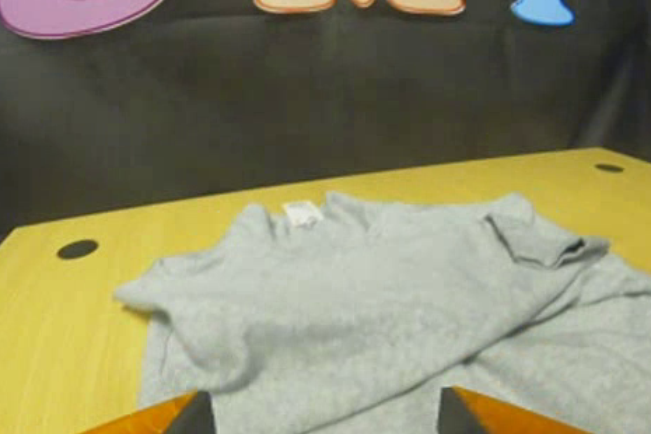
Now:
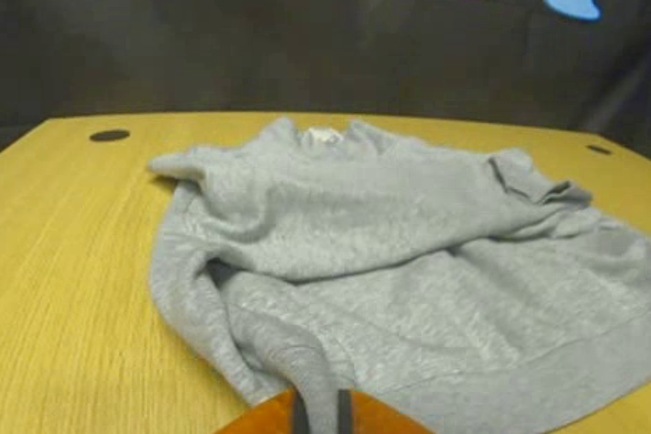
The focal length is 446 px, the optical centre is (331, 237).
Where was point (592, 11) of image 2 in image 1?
[565, 15]
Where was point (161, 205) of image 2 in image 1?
[139, 345]
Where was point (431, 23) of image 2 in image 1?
[397, 58]
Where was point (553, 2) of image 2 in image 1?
[522, 11]
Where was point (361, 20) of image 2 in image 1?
[319, 67]
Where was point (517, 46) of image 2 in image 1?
[496, 69]
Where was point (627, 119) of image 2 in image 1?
[626, 123]
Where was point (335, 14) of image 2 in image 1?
[288, 65]
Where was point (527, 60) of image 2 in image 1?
[506, 81]
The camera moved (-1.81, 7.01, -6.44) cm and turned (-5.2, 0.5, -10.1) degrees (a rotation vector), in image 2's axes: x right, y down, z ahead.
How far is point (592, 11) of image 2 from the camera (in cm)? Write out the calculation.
Same point in image 1: (565, 15)
Lens distortion: too large to triangulate
Estimated depth ≈ 69.5 cm
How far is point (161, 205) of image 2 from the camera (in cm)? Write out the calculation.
Same point in image 1: (139, 345)
Lens distortion: too large to triangulate
Estimated depth ≈ 37.9 cm
